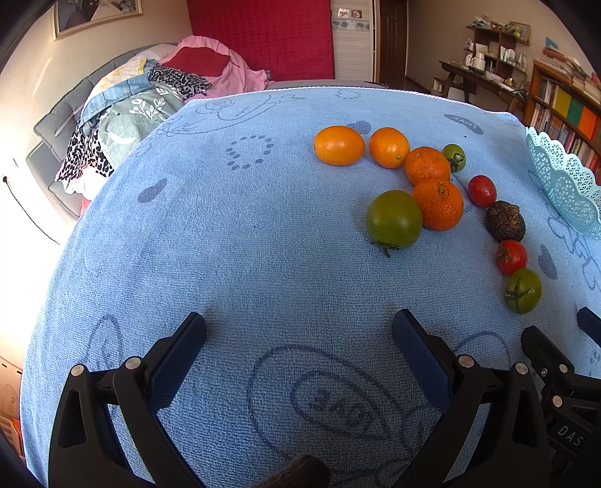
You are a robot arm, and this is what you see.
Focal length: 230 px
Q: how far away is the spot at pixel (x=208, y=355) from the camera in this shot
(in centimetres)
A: 10.0
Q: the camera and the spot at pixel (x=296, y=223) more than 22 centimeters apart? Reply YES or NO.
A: NO
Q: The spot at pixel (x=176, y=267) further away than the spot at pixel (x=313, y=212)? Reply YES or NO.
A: NO
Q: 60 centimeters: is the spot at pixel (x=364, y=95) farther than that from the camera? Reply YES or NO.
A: NO
